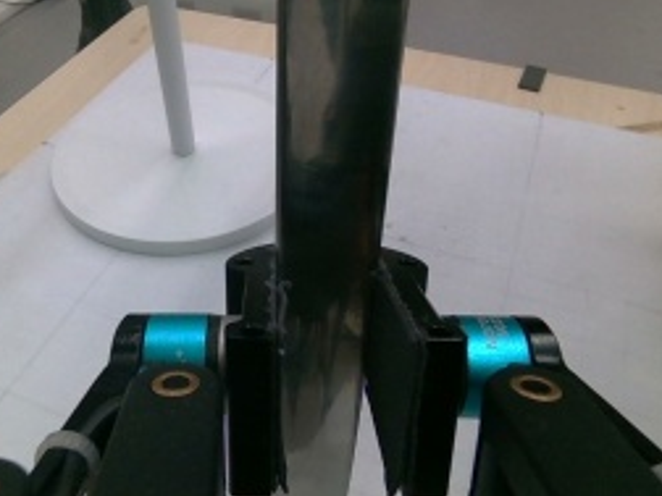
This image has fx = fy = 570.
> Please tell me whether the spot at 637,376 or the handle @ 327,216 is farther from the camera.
The spot at 637,376
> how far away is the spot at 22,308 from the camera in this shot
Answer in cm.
34.6 cm
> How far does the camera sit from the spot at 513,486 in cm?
6.3 cm
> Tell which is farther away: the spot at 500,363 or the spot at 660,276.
The spot at 660,276
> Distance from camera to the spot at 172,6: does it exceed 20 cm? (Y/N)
Y
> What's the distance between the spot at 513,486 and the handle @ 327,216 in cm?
4.5 cm
